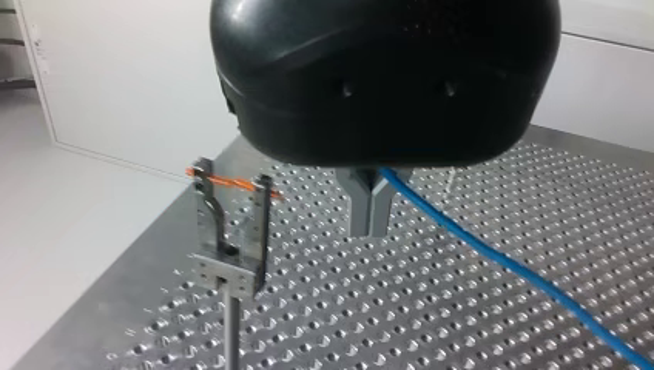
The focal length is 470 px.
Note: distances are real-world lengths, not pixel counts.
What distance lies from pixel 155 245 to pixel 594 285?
1.242 ft

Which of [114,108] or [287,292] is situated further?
[114,108]

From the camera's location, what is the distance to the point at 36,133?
1675mm

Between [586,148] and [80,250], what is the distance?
1231mm

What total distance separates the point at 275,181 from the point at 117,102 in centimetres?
118.7

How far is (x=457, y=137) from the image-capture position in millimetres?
89

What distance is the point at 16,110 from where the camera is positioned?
5.826 ft

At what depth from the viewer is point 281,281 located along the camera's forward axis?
371 mm

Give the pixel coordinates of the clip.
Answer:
(230, 232)

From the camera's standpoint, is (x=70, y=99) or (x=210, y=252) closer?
(x=210, y=252)

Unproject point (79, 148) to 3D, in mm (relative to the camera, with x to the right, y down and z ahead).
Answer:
(-867, -174, 1614)

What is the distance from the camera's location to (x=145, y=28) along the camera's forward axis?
128.4 centimetres

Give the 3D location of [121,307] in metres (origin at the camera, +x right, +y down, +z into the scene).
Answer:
(-0.149, 0.076, 0.332)

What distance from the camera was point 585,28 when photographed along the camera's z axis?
100.0 cm

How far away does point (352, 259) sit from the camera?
40.0 cm

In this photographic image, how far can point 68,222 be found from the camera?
1355 millimetres

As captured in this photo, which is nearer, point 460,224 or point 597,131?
point 460,224

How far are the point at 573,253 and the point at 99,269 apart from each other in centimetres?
116.3
